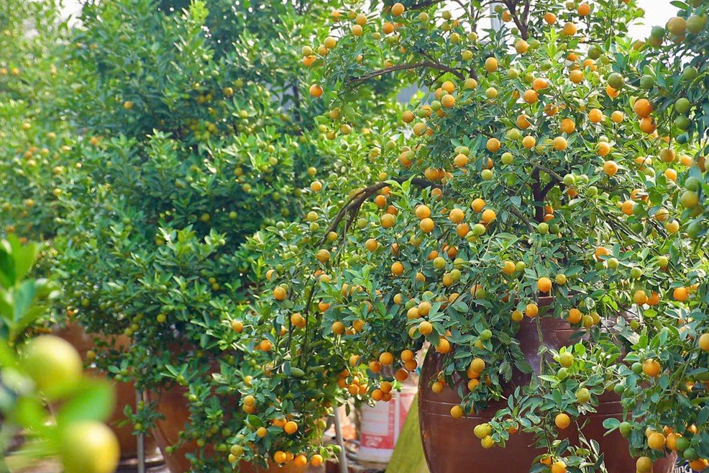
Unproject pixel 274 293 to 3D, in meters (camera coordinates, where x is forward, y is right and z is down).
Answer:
(3.67, -0.27, 0.19)

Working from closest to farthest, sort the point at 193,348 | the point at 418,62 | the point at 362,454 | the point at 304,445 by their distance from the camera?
the point at 418,62, the point at 304,445, the point at 193,348, the point at 362,454

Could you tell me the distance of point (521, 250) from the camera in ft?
9.86

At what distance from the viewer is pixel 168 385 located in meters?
4.95

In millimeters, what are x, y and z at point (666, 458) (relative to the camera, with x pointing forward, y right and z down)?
(3060, 923, 657)

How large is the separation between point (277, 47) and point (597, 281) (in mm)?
2485

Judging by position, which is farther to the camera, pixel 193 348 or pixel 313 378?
pixel 193 348

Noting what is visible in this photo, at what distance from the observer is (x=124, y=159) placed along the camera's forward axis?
5.01m

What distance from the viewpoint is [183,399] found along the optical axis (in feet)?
16.3

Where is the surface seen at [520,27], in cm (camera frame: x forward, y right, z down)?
(347, 56, -70)

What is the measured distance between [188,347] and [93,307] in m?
0.56

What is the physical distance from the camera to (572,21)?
3456 mm

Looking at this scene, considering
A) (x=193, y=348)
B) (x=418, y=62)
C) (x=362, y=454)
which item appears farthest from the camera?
(x=362, y=454)

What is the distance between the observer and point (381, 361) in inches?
131

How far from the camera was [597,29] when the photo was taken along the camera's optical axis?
343cm

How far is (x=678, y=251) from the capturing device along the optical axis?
9.48ft

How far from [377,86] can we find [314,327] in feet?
4.43

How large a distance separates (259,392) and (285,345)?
0.65ft

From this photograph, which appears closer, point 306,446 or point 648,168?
point 648,168

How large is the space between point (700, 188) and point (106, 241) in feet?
11.4

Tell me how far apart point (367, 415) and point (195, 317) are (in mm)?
1756

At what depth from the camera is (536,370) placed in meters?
3.03

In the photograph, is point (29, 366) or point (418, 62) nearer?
point (29, 366)
